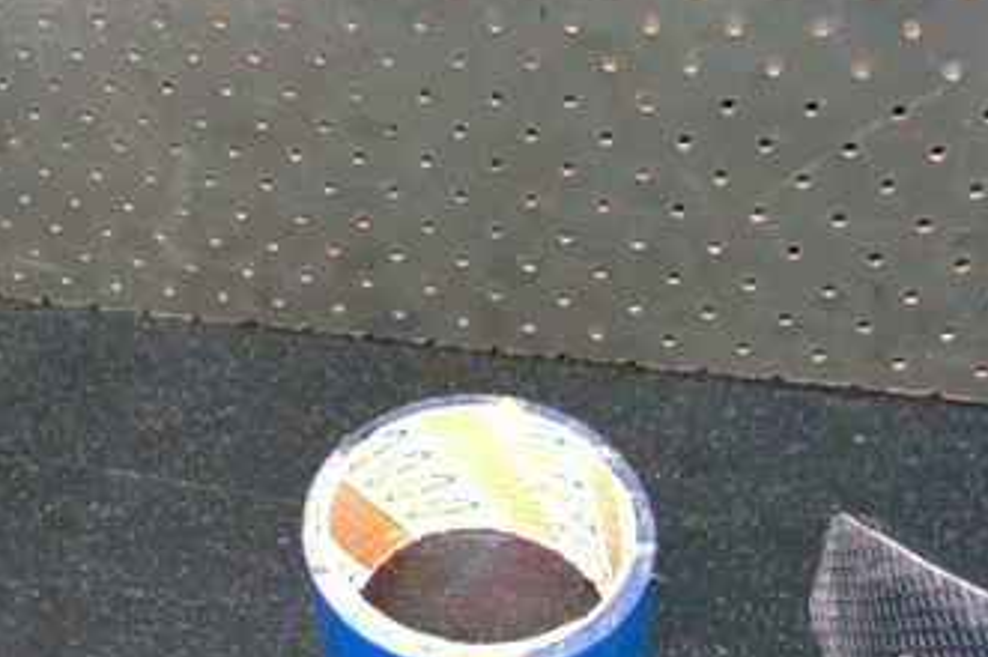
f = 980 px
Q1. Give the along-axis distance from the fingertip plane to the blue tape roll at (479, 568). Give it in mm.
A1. 141

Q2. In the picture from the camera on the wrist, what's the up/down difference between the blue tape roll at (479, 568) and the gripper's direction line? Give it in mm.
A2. 156 down

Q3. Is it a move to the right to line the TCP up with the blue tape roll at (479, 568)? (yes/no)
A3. yes

